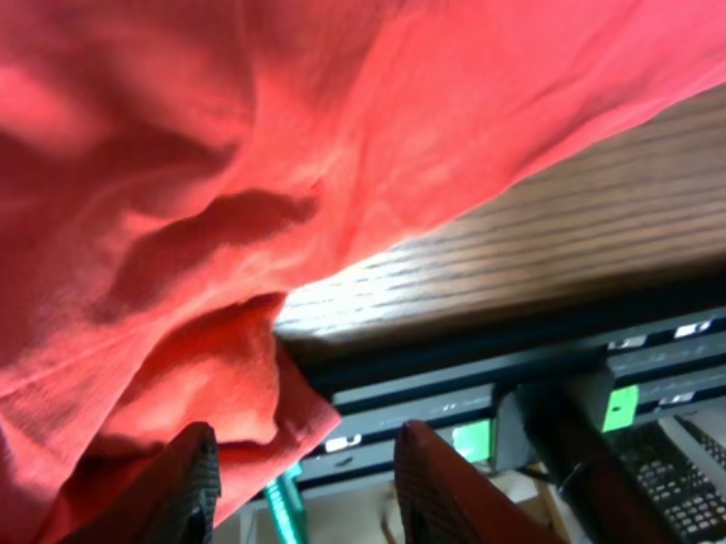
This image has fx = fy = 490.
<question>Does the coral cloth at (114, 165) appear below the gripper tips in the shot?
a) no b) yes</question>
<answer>a</answer>
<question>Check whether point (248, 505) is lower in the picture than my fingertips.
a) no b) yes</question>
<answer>b</answer>
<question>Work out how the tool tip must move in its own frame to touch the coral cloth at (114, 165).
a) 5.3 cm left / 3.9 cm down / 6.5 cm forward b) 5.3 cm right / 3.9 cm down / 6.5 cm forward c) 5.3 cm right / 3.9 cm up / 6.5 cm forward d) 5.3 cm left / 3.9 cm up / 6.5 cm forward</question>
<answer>d</answer>
